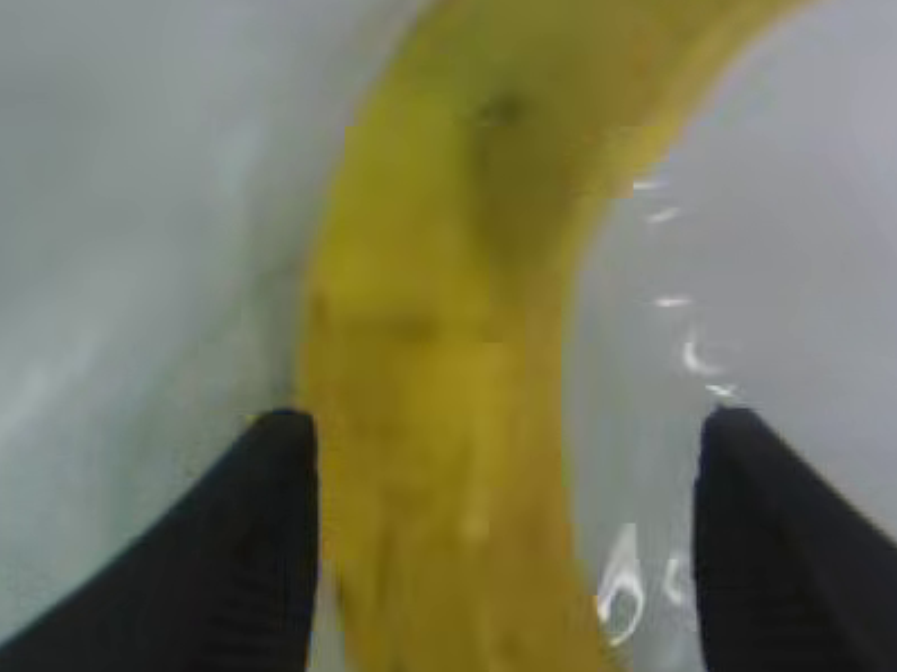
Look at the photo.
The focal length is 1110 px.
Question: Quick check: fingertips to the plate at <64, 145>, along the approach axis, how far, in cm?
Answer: 5.3 centimetres in the pointing direction.

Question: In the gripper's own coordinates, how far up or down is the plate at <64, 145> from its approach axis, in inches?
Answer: The up/down offset of the plate at <64, 145> from the tool axis, in the gripper's frame, is 0.9 inches up.

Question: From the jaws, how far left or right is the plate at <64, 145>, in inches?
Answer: For the plate at <64, 145>: 2.5 inches to the left.

